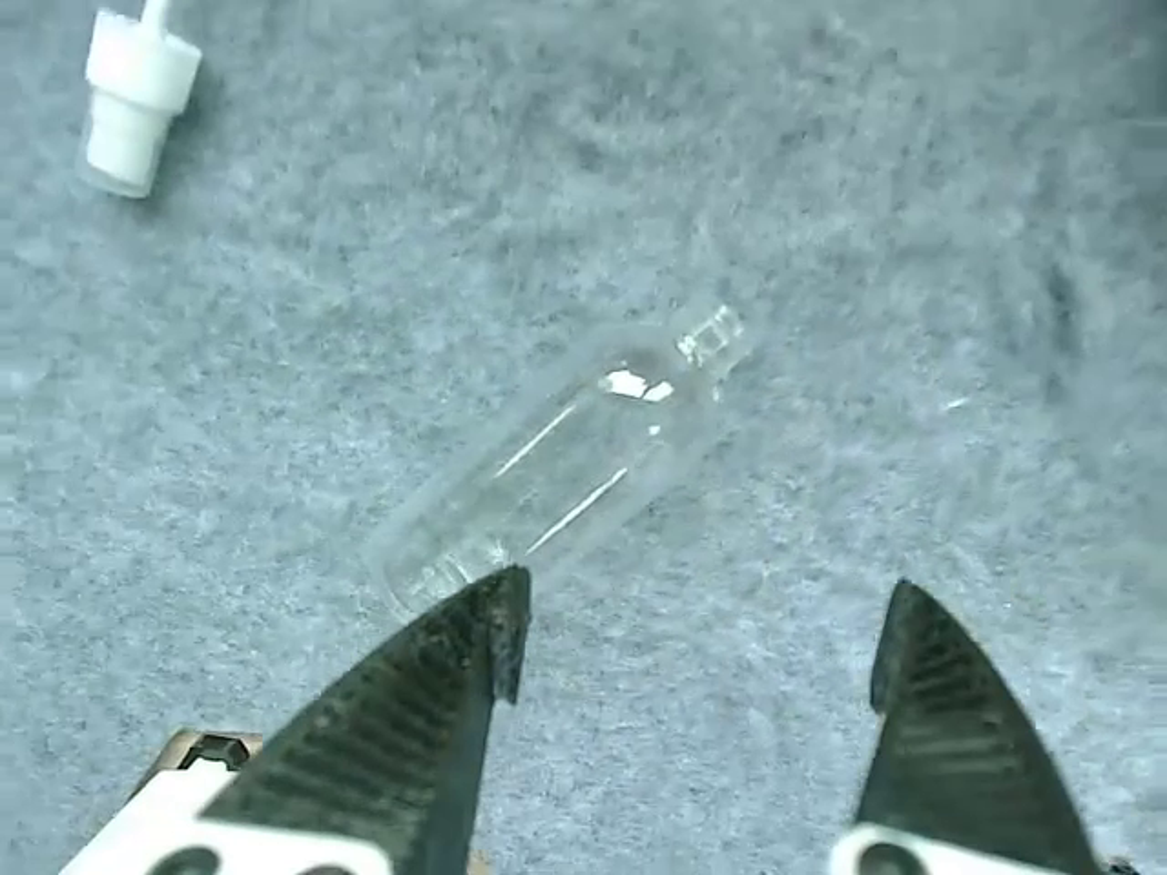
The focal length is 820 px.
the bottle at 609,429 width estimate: 0.043 m
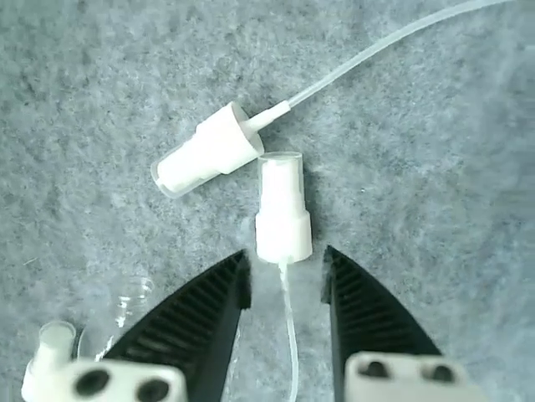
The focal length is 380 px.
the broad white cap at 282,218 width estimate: 0.018 m
